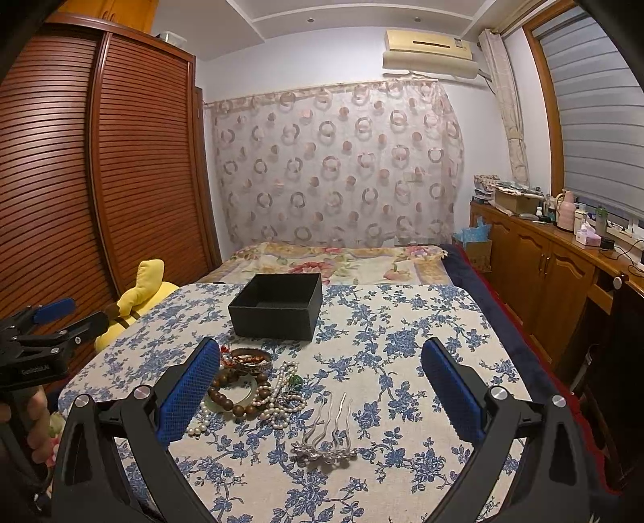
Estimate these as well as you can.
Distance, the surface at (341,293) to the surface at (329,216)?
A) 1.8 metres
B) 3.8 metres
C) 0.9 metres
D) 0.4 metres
A)
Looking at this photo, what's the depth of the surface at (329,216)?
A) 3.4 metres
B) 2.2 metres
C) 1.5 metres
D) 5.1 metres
B)
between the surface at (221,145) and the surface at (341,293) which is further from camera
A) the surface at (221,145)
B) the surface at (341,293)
A)
